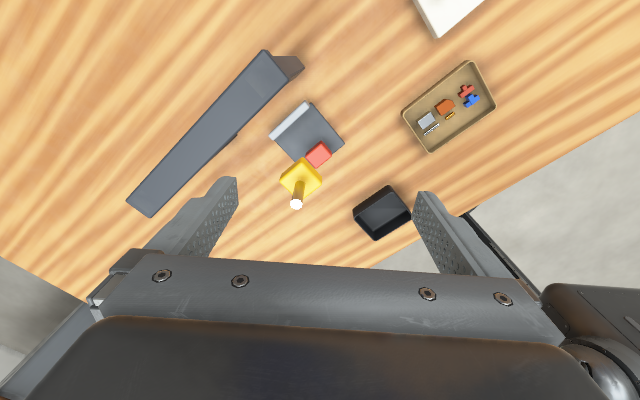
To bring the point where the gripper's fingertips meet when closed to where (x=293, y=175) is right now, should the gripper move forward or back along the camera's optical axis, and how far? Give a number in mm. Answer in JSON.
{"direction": "forward", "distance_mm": 227}

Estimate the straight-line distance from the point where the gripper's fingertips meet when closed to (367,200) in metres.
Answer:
0.510

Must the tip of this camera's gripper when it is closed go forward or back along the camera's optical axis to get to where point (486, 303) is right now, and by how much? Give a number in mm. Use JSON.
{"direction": "back", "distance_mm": 95}

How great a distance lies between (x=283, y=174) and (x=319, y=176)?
0.184 feet

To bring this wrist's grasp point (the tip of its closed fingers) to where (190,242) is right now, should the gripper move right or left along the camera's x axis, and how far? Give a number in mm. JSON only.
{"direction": "left", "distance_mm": 56}

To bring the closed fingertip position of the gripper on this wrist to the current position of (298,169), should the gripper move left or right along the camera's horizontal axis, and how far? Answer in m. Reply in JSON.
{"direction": "left", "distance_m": 0.036}

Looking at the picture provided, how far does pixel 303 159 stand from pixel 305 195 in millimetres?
56

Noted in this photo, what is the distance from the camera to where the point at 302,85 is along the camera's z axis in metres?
0.546

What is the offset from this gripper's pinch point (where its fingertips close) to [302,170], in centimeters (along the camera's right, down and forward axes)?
(-3.0, -4.2, 22.3)

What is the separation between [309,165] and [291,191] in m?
0.049

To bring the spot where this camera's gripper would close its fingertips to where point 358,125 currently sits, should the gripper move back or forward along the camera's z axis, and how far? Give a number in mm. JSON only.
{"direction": "forward", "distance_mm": 420}

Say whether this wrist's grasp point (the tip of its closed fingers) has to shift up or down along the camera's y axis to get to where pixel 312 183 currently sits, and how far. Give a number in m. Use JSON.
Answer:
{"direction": "up", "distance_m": 0.024}

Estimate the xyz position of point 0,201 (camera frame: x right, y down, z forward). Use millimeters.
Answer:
(-861, 4, 700)

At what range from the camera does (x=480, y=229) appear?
107.1 cm

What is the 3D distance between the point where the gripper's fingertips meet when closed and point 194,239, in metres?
0.081

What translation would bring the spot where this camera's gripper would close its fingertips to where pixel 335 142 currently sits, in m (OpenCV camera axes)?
(0.031, -0.130, 0.430)

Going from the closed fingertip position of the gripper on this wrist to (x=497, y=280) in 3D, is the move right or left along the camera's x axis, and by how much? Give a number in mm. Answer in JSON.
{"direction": "right", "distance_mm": 48}

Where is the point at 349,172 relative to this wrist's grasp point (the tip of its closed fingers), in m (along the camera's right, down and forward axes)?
(0.069, -0.066, 0.476)

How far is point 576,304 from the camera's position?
50.0cm

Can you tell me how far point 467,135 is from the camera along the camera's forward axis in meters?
0.590
